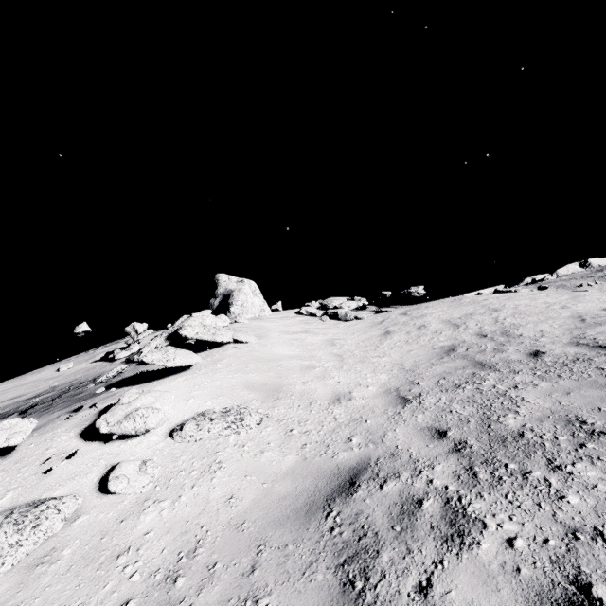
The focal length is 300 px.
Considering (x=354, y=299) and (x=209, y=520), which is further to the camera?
(x=354, y=299)

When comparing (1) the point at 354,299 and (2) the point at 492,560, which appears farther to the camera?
(1) the point at 354,299

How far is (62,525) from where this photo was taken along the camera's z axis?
9.95 ft

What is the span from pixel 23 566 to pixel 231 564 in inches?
76.3

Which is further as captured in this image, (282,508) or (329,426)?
(329,426)

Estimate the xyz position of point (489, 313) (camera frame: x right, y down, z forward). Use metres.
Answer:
(6.46, 0.38, 10.52)

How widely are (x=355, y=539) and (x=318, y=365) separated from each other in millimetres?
4577

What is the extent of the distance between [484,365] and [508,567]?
488 cm

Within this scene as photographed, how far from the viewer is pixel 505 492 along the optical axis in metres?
2.50

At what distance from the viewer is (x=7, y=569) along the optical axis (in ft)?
8.44

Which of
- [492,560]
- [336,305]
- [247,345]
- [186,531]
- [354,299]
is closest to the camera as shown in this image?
[492,560]

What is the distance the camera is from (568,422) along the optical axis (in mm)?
3332

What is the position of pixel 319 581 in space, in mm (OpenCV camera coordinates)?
(113, 1902, 2066)

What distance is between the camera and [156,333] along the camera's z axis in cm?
1562

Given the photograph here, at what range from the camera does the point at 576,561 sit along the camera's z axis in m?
1.82

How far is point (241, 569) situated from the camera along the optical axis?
7.61ft

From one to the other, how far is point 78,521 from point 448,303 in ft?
43.9

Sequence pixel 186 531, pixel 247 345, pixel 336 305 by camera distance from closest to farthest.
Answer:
pixel 186 531, pixel 247 345, pixel 336 305

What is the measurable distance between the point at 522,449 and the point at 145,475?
4093mm

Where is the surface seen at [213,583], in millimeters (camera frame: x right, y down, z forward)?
(-663, 2081, 2246)

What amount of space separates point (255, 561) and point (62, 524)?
80.3 inches

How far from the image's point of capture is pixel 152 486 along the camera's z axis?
3420mm

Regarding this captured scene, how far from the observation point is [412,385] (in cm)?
574
